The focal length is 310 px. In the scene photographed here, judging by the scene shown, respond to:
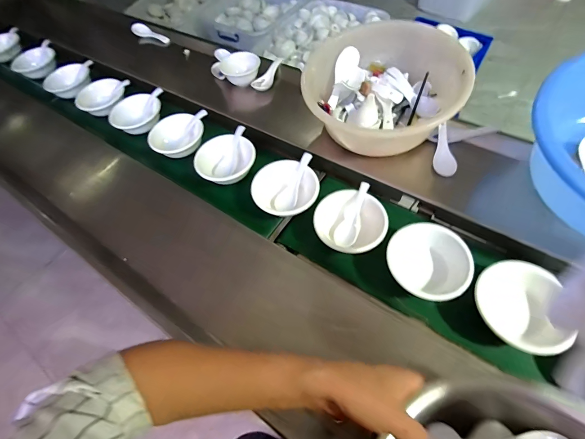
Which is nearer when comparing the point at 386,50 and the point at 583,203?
the point at 583,203

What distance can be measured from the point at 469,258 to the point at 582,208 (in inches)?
6.30

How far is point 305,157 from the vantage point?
0.554 m

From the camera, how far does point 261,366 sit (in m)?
0.283

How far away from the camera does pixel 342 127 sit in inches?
21.14

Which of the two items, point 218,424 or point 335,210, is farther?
point 218,424

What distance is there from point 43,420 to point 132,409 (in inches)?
2.46

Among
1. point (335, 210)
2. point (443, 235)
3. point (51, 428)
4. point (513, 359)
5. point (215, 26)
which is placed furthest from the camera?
point (215, 26)

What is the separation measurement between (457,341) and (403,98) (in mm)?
406

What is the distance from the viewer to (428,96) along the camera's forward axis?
545mm

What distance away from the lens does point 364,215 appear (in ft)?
1.641

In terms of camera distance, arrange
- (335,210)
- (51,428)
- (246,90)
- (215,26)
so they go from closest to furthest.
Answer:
1. (51,428)
2. (335,210)
3. (246,90)
4. (215,26)

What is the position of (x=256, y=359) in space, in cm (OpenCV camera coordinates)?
(-3.3, 13.1, 28.8)

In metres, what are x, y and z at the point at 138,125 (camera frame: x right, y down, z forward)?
(-0.344, -0.211, 0.693)

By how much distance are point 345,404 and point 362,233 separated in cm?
27.9

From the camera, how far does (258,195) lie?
557 mm

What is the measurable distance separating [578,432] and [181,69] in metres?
1.452

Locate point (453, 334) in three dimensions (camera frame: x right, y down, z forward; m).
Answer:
(0.220, 0.157, 0.423)

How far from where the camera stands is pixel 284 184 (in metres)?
0.565

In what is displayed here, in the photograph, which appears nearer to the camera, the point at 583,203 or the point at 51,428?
the point at 51,428

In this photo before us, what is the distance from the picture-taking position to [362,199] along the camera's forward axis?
0.506m

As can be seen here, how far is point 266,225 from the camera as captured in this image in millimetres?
557

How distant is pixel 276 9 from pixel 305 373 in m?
2.248
